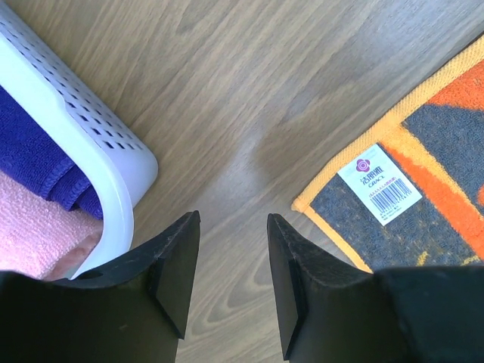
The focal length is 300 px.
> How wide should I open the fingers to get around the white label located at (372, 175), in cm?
approximately 3.1 centimeters
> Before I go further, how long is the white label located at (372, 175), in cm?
approximately 4.7 centimeters
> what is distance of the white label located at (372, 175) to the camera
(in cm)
approximately 19.6 centimeters
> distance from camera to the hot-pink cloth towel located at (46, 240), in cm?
approximately 19.1 centimeters
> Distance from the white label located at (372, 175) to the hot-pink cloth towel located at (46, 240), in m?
approximately 0.218 meters
